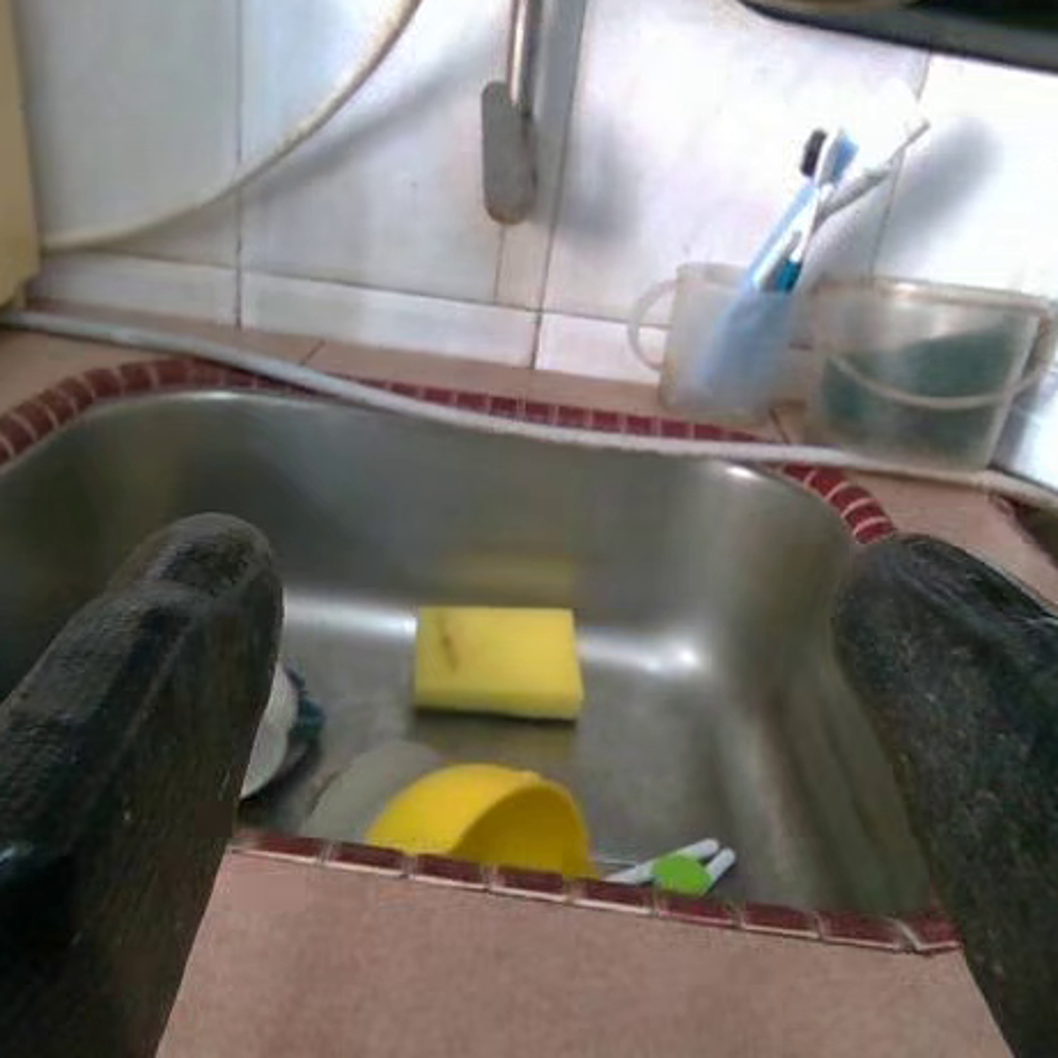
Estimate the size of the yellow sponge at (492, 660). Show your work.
Real size ≈ 9.0 cm
Endpoints: (415, 657), (576, 665)
Size in the image = √((576 − 415)² + (665 − 657)²) = 161 px
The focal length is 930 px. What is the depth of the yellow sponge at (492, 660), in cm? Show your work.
Depth = focal length × real size / size in the image = 930 × 9.0 / 161 = 52.0 cm
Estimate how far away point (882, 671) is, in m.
0.092
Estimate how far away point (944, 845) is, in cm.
8.2
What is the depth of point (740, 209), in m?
0.537
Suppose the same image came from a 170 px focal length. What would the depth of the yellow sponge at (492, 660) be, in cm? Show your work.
Depth = focal length × real size / size in the image = 170 × 9.0 / 161 = 9.5 cm
